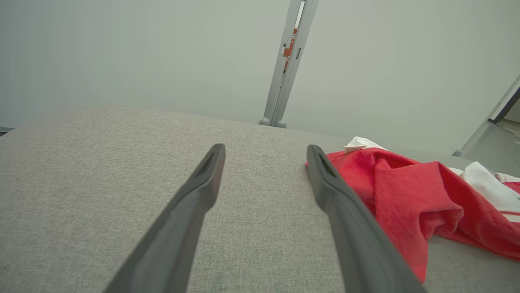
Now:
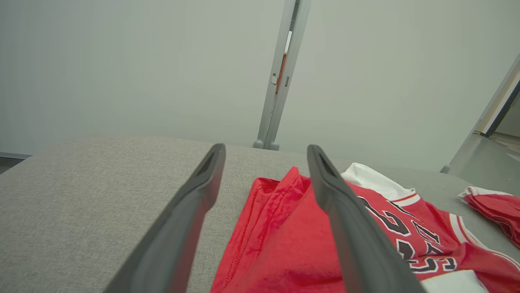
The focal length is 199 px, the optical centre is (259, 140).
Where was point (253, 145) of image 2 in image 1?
[259, 122]
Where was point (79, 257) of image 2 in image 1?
[62, 247]
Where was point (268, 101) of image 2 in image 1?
[277, 75]
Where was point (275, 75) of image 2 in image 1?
[286, 45]
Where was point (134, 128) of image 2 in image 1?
[133, 102]
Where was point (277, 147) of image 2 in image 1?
[284, 126]
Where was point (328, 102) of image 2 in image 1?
[342, 78]
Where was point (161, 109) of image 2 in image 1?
[161, 81]
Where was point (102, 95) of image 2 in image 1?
[97, 65]
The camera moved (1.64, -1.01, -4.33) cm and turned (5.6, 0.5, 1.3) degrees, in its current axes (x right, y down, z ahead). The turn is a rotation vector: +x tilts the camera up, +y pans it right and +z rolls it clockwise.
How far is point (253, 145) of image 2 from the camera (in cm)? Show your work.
Same point in image 1: (259, 122)
Lens distortion: small
Without the rotation = (259, 122) rotated by (-5.6, -0.5, -1.3) degrees = (257, 142)
Disparity in x = 257 - 253 = 4 px, too small to triangulate
Estimated depth ≈ 80.4 cm
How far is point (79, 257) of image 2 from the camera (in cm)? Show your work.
Same point in image 1: (62, 247)
Lens distortion: too large to triangulate
Estimated depth ≈ 18.6 cm
